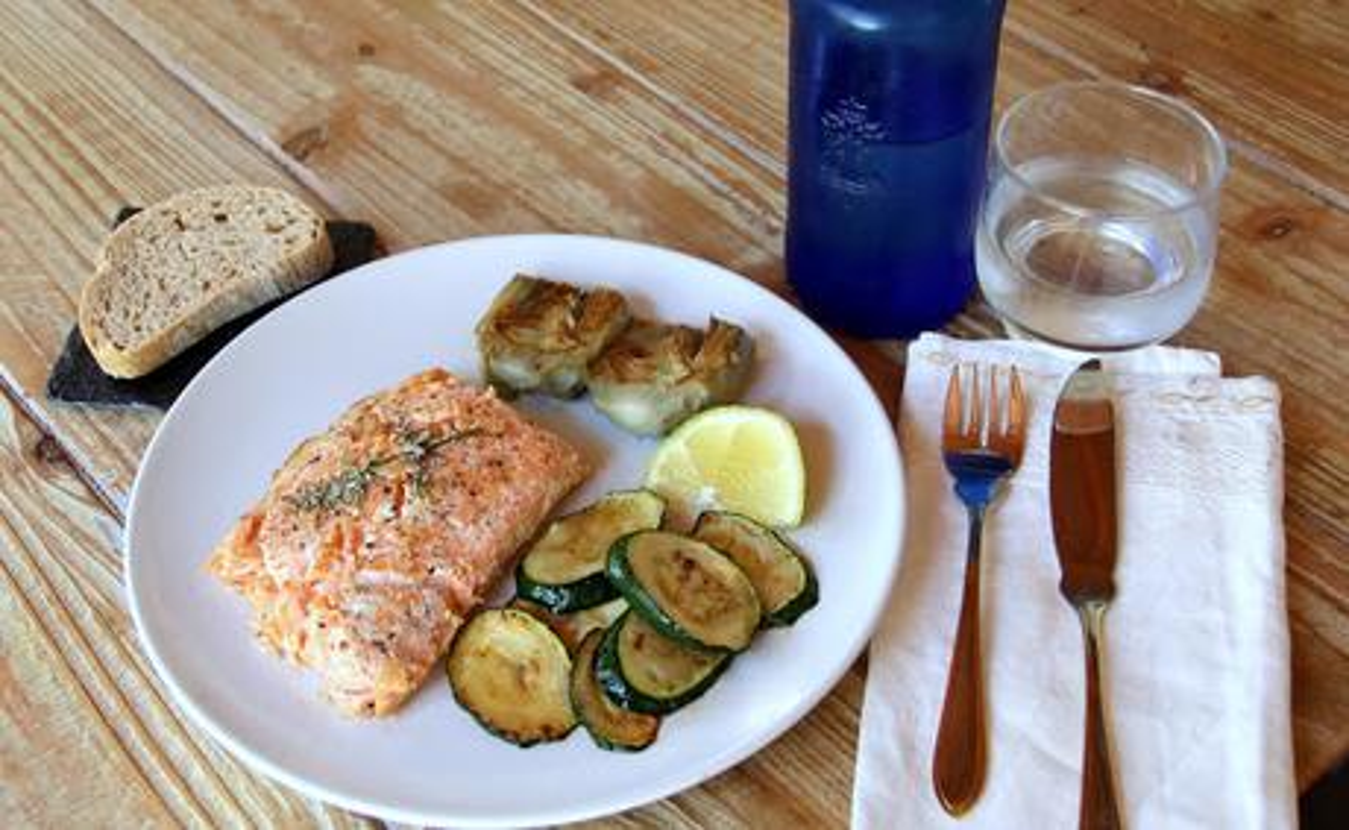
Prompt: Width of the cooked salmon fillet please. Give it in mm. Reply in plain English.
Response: Something like 79 mm.

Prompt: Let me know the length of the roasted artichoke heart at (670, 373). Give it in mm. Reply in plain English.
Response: I'd guess 60 mm.

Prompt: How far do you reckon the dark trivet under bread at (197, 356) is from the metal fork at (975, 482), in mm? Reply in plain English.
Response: Just about 308 mm.

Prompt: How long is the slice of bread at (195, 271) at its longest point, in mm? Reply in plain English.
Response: It's 103 mm long.

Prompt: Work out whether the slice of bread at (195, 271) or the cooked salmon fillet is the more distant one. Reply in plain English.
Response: The slice of bread is the farther one.

